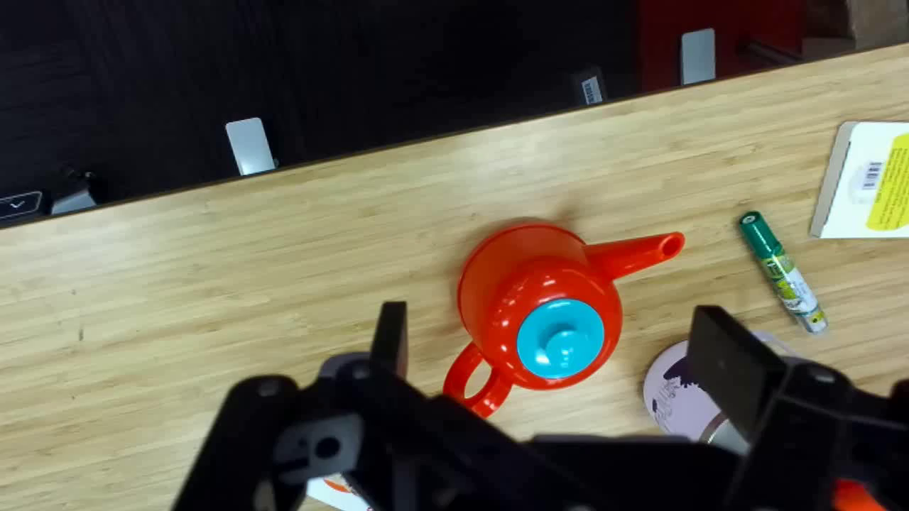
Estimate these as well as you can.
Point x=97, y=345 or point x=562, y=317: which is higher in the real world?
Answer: Point x=562, y=317.
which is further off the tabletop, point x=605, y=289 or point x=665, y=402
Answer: Point x=605, y=289.
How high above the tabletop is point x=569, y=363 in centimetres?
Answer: 9.7 cm.
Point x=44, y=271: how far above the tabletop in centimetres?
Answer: 0.0 cm.
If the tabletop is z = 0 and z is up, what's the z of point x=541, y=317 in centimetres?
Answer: 9.0 cm.
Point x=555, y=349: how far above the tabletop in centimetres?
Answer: 9.9 cm.
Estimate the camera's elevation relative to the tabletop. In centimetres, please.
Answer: 37.5 cm.
